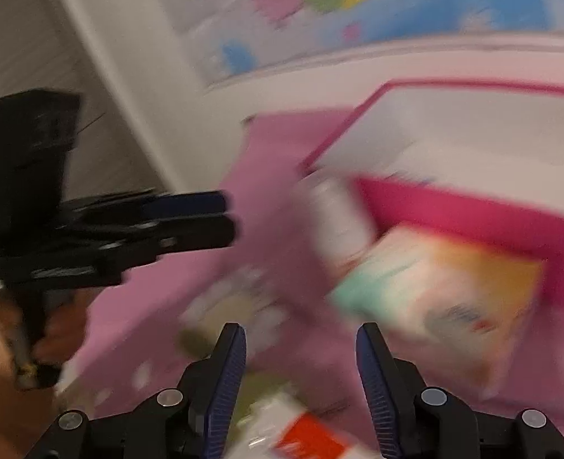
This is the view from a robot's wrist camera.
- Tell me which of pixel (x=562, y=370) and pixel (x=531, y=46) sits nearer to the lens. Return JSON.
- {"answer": "pixel (x=562, y=370)"}
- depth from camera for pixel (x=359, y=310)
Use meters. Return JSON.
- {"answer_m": 0.225}
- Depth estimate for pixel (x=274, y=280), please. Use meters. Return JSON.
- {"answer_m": 0.362}
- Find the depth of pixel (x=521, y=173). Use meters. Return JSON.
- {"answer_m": 0.297}
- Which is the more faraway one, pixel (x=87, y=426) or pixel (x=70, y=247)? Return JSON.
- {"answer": "pixel (x=70, y=247)"}
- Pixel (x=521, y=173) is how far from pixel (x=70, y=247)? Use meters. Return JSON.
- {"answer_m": 0.390}
